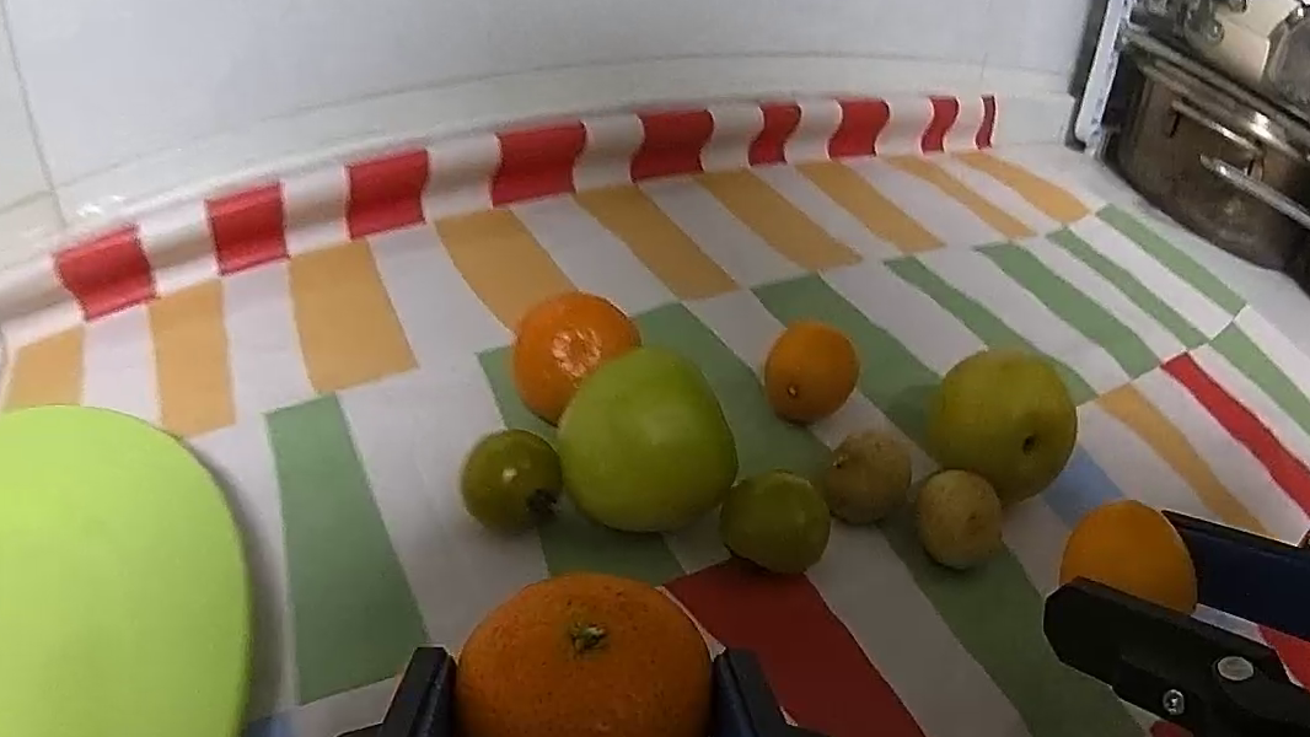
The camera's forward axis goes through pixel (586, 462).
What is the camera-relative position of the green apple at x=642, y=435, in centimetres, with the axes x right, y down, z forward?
(1.5, -1.0, 18.5)
